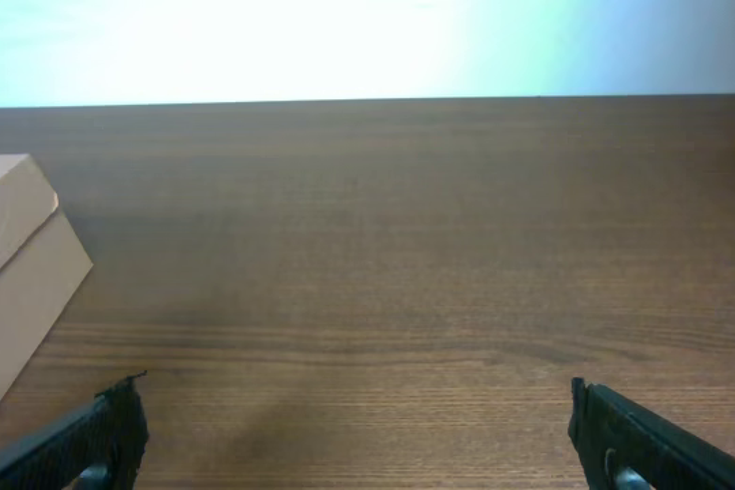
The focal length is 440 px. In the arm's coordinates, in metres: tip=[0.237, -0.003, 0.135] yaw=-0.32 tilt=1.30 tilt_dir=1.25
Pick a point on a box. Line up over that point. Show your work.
Box: at (10, 264)
Spot straight below the gripper: below the image
Offset right in the image ~ -0.215 m
Offset up in the image ~ 0.143 m
Image right, in the arm's axes = (cos(yaw), sin(yaw)) = (cos(-0.32), sin(-0.32)) = (0.949, -0.315)
Image up, in the arm's axes = (-sin(yaw), cos(yaw)) = (0.315, 0.949)
Move = offset right * image right + offset up * image up = -0.215 * (0.949, -0.315) + 0.143 * (0.315, 0.949) = (-0.159, 0.203) m
New position = tip + move = (0.237, -0.003) + (-0.159, 0.203) = (0.078, 0.200) m
Length of the move = sqrt((-0.159)**2 + 0.203**2) = 0.258 m
Lined up already (within 0.02 m)? 0.258 >= 0.02, so no
